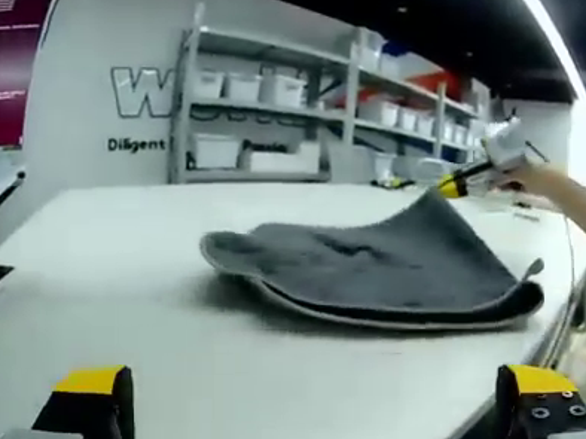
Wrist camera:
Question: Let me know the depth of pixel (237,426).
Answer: 0.15 m

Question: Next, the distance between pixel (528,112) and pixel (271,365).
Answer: 6.98 m

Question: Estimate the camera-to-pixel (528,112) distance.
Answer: 4.80 m

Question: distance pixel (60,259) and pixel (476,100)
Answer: 5.80 m

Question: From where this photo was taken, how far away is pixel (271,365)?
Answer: 0.21 m

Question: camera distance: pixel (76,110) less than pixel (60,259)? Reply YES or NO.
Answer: NO

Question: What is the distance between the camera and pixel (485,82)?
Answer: 4.86 m

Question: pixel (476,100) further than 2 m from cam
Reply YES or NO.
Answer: YES

